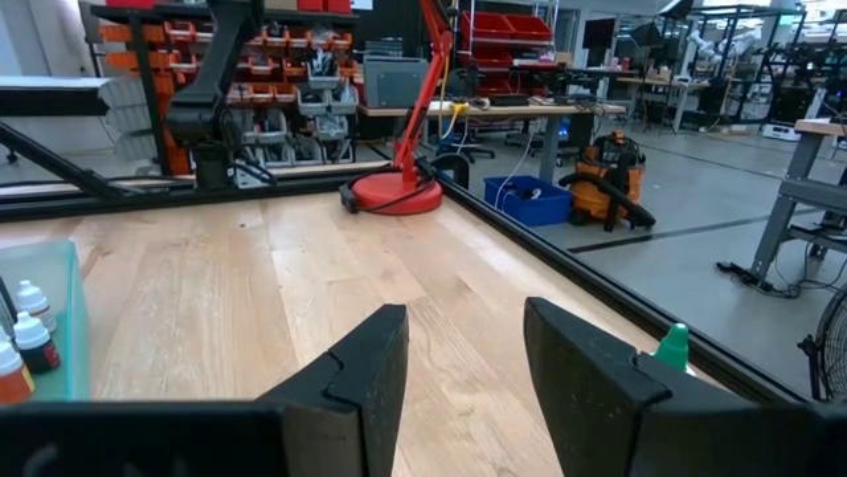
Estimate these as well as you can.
From the hand's current position, the green cap at (668, 346) is to the right.
For the fingertips to be even with the green cap at (668, 346), the arm must advance 6.8 centimetres.
I need to move sideways to line up with the white cap at (31, 331), and the move is 29.2 centimetres to the left.
From the lens, the white cap at (31, 331) is about 30.2 centimetres away.
